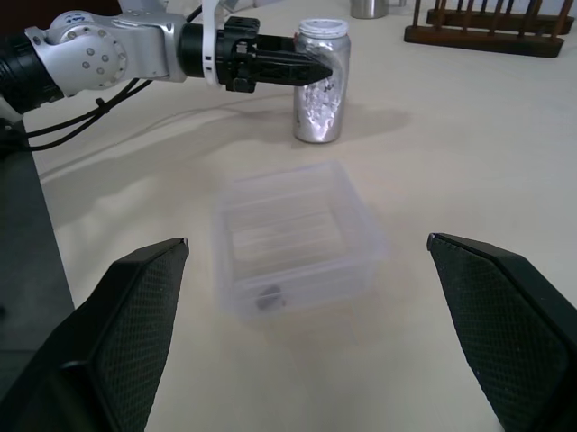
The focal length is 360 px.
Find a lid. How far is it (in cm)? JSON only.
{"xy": [317, 27], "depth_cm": 32.0}
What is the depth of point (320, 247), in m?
0.28
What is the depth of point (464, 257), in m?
0.09
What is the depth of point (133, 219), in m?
0.32
